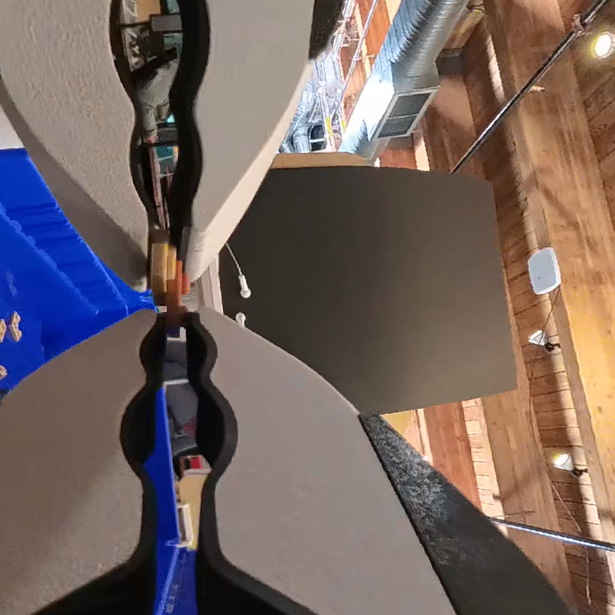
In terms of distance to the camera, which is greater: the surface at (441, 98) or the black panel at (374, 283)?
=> The surface at (441, 98).
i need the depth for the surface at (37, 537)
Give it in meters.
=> 0.065 meters.
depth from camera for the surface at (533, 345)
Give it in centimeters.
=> 481.9 centimeters.
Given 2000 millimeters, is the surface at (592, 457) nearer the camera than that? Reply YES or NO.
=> NO.
